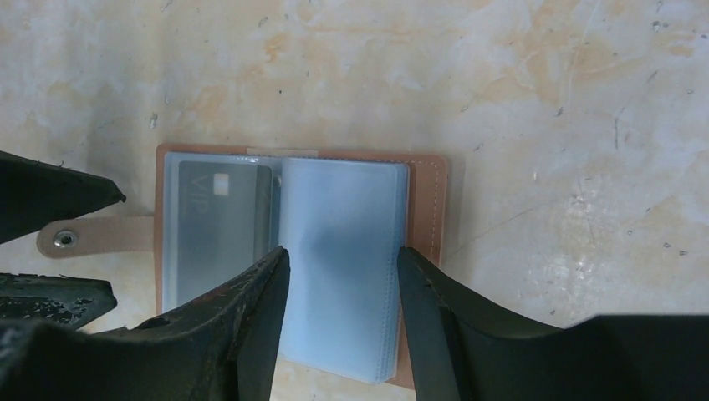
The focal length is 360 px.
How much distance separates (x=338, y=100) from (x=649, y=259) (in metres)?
0.14

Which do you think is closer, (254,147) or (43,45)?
(254,147)

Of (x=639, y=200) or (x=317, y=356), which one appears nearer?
(x=639, y=200)

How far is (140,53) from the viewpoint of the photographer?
8.07 inches

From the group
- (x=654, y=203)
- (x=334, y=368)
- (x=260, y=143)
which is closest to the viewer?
(x=654, y=203)

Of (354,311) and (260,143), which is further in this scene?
(260,143)

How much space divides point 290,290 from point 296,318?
13mm

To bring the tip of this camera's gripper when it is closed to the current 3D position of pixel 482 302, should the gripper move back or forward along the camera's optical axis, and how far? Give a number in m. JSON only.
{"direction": "back", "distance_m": 0.061}

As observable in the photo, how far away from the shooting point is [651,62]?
13.2 cm

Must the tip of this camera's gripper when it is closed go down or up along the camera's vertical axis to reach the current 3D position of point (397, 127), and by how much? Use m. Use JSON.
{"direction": "up", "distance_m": 0.054}

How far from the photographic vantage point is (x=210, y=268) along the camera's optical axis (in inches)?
7.37

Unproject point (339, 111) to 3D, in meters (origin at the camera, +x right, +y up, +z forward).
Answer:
(-0.007, 0.043, 0.171)

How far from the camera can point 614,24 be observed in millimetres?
135

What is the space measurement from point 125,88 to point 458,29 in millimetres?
188

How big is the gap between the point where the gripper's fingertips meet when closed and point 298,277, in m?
0.03

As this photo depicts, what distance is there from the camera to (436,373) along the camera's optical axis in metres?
0.09

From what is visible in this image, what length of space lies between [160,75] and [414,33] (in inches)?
5.62

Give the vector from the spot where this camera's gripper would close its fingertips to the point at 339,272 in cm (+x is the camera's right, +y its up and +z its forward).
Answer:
(-0.3, -1.1, 1.3)

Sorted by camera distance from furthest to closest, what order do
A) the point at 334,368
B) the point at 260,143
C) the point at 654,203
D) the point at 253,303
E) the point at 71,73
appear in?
the point at 71,73, the point at 260,143, the point at 334,368, the point at 654,203, the point at 253,303

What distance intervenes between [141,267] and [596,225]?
0.24m

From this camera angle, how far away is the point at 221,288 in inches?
3.87

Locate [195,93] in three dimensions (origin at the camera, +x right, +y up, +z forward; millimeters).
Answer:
(-87, 60, 195)

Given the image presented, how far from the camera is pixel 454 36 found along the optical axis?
0.15m

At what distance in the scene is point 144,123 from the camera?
207 mm

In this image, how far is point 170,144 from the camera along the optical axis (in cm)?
20.3

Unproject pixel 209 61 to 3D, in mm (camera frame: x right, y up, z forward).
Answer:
(-77, 75, 191)

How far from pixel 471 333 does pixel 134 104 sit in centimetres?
22.3
